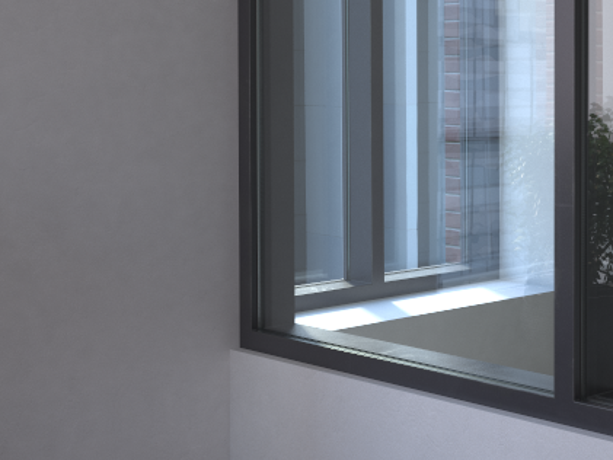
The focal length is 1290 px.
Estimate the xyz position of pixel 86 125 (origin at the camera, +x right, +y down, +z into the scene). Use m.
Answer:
(-0.60, -0.29, 3.58)

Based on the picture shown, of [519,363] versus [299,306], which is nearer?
[519,363]

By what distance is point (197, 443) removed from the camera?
3.89 meters

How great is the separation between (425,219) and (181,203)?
0.82 m

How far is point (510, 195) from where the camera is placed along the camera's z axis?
3083mm

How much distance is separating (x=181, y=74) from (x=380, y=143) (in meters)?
0.68

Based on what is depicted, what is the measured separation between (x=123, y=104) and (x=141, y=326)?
2.08 feet

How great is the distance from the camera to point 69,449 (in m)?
3.63

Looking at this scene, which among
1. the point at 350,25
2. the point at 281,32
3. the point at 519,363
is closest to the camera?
the point at 519,363

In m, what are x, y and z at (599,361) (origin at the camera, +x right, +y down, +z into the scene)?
(0.66, 0.30, 2.91)

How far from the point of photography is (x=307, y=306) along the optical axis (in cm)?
373

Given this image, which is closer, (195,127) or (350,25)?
(350,25)

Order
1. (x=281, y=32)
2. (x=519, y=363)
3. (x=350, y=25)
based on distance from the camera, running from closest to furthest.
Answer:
(x=519, y=363) → (x=350, y=25) → (x=281, y=32)

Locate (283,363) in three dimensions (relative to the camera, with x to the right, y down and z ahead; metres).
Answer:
(-0.06, 0.38, 3.73)

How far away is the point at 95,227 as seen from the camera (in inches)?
143

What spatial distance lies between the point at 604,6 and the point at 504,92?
36 cm

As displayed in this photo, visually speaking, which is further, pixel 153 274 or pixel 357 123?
pixel 153 274

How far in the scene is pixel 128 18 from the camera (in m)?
3.63

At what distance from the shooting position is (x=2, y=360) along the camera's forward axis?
11.4 ft

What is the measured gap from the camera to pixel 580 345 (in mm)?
2942

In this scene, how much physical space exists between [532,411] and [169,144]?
1.34 metres

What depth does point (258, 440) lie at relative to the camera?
3.85 m

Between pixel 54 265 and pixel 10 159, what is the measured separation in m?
0.31
